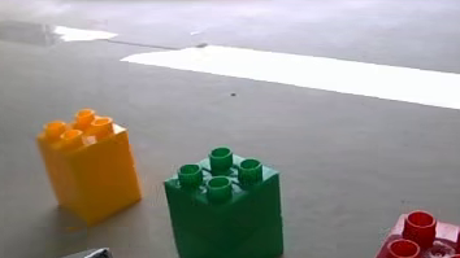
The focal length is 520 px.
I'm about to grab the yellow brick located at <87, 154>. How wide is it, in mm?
~40 millimeters
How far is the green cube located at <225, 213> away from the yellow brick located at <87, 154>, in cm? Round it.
~8 centimeters
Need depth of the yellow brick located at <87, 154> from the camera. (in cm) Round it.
~22 centimeters
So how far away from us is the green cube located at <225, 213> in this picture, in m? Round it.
~0.17 meters
